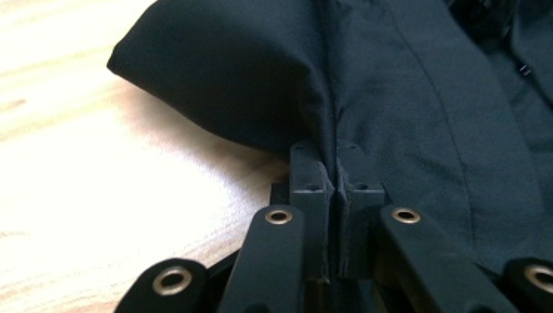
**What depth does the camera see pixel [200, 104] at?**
118 mm from the camera.

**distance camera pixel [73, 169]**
It's roughly 141 mm from the lens.

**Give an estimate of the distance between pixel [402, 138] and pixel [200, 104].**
Roughly 87 mm in a straight line.

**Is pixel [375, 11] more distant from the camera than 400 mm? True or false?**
false

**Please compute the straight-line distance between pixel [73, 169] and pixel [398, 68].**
Straight line: 160 mm.

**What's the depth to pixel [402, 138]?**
Approximately 140 mm.

